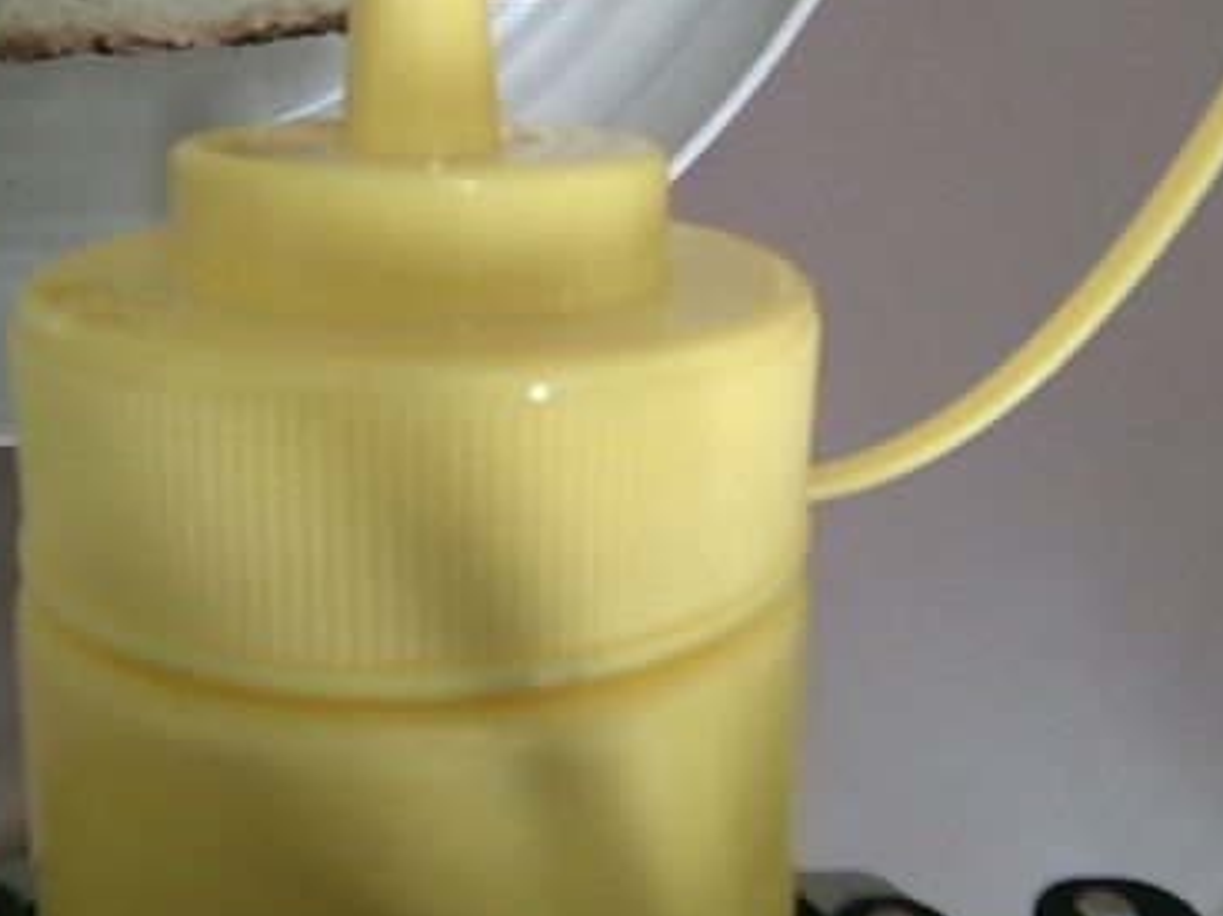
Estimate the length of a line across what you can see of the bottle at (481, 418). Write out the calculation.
Real span ≈ 5.5 cm
Opposite edges: (18, 418), (814, 418)
Span in pixels = 814 − 18 = 796 px
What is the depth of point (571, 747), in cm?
7.9
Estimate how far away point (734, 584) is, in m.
0.085
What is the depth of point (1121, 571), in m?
0.372
